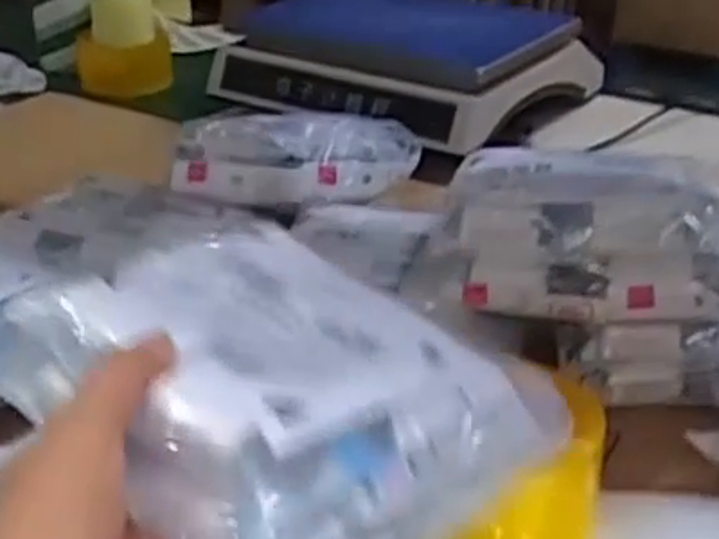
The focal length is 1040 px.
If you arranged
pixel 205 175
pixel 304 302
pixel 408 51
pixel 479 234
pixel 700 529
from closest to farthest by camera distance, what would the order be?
pixel 304 302 < pixel 700 529 < pixel 479 234 < pixel 205 175 < pixel 408 51

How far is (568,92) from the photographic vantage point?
112.6 centimetres

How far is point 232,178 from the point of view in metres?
0.760

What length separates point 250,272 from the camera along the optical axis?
44.7 cm

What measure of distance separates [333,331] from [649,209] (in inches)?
10.82

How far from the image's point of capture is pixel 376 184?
78.0 cm

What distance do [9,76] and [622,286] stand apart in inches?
33.18

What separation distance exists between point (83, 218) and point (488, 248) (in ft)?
0.960

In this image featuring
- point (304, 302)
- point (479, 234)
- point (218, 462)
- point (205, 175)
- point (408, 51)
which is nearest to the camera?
point (218, 462)

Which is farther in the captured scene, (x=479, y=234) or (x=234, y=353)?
(x=479, y=234)

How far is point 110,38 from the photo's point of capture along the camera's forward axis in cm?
119.4

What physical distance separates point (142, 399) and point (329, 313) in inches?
3.67

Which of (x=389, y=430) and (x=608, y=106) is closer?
(x=389, y=430)

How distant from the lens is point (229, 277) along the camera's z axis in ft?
1.451

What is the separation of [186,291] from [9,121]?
112.0 centimetres

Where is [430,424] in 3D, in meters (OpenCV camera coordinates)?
(0.026, 0.057, 0.382)

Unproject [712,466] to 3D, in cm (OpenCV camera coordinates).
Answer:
(20.3, 11.3, 60.8)

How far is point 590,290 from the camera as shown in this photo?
0.611 meters

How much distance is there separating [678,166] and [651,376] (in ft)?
0.443

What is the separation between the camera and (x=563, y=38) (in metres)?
1.058

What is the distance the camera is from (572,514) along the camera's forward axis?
0.510 m

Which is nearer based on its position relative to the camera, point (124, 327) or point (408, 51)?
point (124, 327)

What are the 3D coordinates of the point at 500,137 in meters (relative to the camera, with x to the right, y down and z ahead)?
(0.140, -0.131, 1.040)
